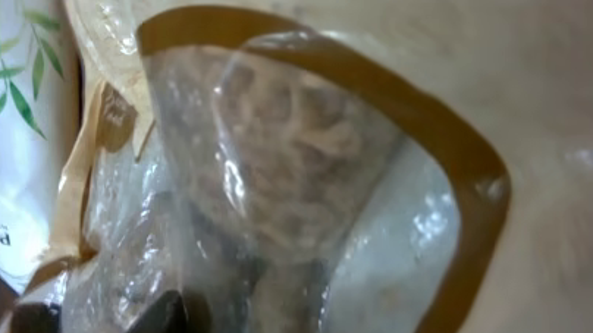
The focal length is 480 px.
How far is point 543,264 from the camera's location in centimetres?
6.7

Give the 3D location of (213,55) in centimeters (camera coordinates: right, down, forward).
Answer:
(-1.5, -2.0, 8.3)

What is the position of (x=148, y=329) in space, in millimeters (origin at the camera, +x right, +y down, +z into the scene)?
(-25, 27, 80)

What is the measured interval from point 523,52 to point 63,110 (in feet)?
0.45

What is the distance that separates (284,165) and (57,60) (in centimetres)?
9.9

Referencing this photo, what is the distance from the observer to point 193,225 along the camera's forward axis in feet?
0.30

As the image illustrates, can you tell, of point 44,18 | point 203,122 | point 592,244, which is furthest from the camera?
point 44,18

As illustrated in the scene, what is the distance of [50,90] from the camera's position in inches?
5.58

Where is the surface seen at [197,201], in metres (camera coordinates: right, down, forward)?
(-0.019, 0.007, 0.089)

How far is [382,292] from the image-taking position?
0.08 m

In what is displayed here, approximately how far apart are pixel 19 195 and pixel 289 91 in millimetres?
124

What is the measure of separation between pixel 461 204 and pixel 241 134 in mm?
37

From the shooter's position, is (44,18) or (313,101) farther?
(44,18)

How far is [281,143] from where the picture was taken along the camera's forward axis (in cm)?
7.8

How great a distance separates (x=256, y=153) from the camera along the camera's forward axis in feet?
0.26

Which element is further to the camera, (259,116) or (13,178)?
(13,178)

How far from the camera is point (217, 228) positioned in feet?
0.28

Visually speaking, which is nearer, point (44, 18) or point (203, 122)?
point (203, 122)

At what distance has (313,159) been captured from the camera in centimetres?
7.7

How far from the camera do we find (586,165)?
0.06 metres

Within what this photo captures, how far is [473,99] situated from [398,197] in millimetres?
18

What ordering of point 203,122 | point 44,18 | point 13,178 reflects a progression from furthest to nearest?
point 13,178 > point 44,18 > point 203,122

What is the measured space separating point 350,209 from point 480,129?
0.076 feet
